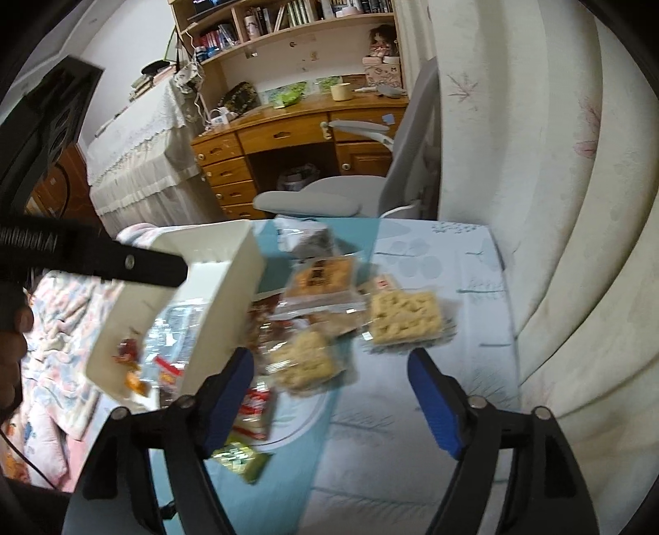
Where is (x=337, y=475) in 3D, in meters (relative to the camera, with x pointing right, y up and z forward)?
(0.007, -0.201, 0.207)

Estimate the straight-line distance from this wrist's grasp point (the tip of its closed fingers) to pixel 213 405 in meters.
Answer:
0.072

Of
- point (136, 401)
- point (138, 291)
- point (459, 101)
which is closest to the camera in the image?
point (459, 101)

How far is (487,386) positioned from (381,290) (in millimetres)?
184

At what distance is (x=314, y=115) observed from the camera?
0.928 metres

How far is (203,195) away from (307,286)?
1488 mm

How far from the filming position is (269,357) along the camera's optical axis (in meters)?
0.283

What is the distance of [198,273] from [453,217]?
1.636ft

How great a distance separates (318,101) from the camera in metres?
1.016

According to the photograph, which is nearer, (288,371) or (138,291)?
(288,371)

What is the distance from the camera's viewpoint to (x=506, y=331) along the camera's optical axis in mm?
265

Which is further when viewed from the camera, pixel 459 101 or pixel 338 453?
pixel 459 101

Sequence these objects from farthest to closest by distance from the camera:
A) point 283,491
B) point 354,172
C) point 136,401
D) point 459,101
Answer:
point 354,172 > point 136,401 > point 459,101 > point 283,491

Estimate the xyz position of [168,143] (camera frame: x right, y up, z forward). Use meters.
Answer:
(-0.952, 0.822, 1.079)

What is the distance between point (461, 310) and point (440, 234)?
0.150 m

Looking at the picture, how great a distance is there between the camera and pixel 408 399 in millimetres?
247

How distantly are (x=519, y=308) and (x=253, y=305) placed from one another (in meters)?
0.372

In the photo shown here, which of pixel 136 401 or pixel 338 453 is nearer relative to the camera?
pixel 338 453

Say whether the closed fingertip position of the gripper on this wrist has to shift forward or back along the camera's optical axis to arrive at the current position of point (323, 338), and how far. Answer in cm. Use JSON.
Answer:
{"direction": "forward", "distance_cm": 15.2}

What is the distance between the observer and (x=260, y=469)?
0.218 metres

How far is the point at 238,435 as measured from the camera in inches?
9.65

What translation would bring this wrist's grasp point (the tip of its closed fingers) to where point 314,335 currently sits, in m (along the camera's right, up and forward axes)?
(-0.019, -0.022, 0.151)

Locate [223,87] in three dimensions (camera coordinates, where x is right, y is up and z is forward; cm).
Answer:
(-72.1, 131.3, 118.9)

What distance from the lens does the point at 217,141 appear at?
3.606 feet

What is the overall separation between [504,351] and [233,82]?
196.7 centimetres

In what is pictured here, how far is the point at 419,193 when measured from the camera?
55.1cm

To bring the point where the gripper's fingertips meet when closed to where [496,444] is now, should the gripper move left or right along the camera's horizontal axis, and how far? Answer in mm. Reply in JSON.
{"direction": "right", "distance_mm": 49}
